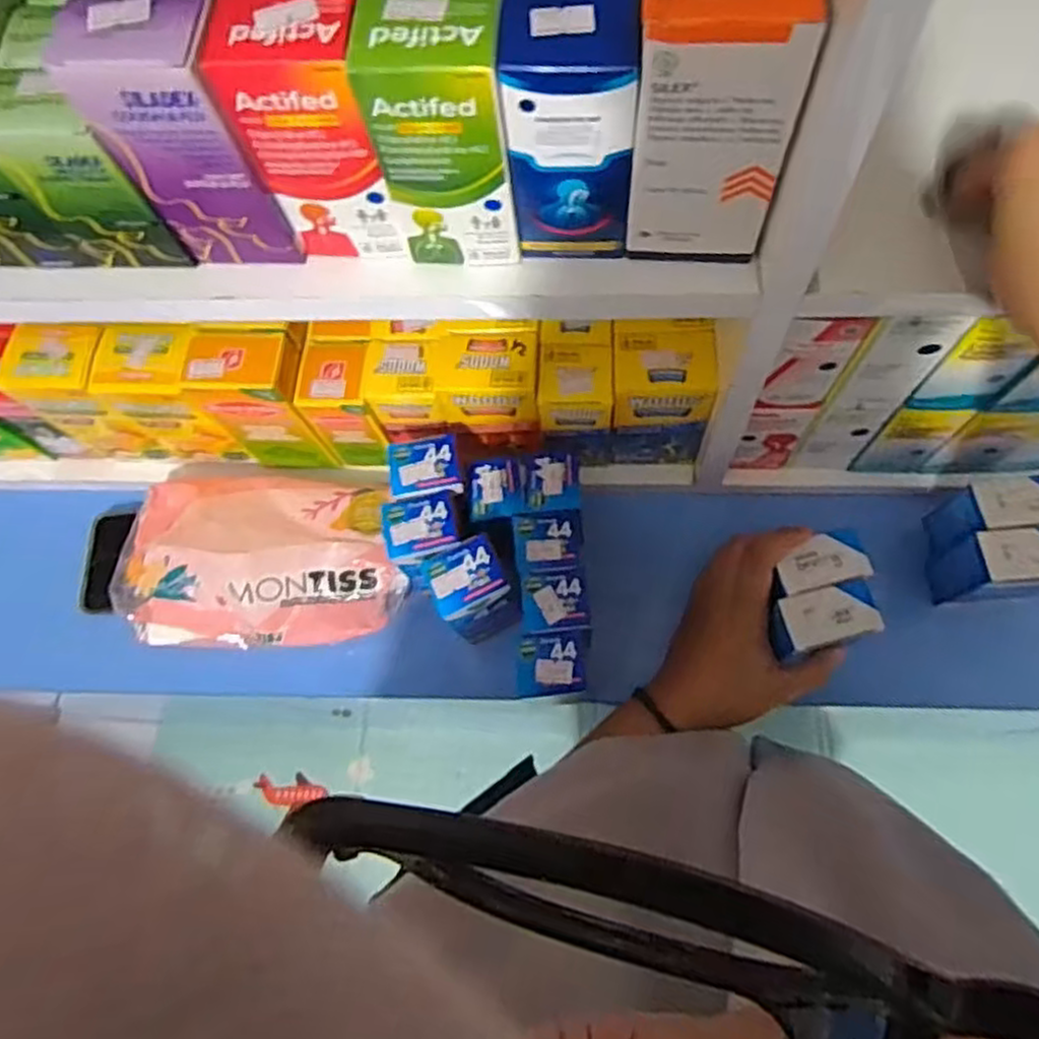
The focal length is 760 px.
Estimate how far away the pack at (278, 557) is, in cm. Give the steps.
Endpoints: (114, 579), (407, 579)
Actual size ≈ 20.8 cm
Apparent size = 407 - 114 = 293 px
Distance = focal length · actual size / apparent size = 760 · 20.8 / 293 = 54.0 cm
